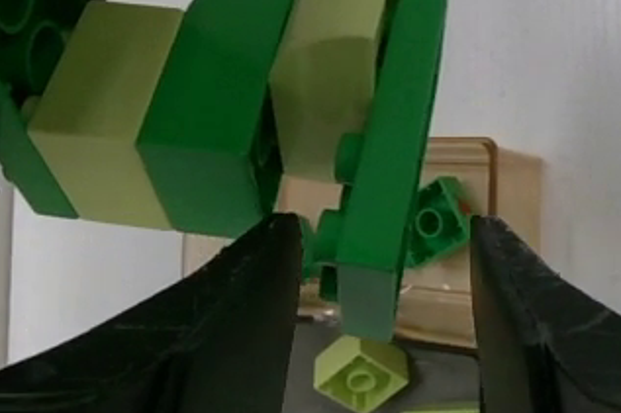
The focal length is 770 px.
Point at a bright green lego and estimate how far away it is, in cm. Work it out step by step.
Location: (357, 372)
Endpoints: (321, 352), (398, 391)
Size in pixels = √((398 − 321)² + (391 − 352)²) = 86 px
True size ≈ 4.0 cm
Depth = focal length × true size ÷ size in pixels = 770 × 4.0 ÷ 86 = 35.8 cm
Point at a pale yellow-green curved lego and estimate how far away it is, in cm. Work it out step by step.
Location: (322, 77)
Endpoints: (286, 30), (376, 50)
Size in pixels = √((376 − 286)² + (50 − 30)²) = 92 px
True size ≈ 1.7 cm
Depth = focal length × true size ÷ size in pixels = 770 × 1.7 ÷ 92 = 14.2 cm
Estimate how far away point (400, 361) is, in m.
0.364
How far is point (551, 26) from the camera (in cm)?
35.1
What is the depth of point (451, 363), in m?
0.363
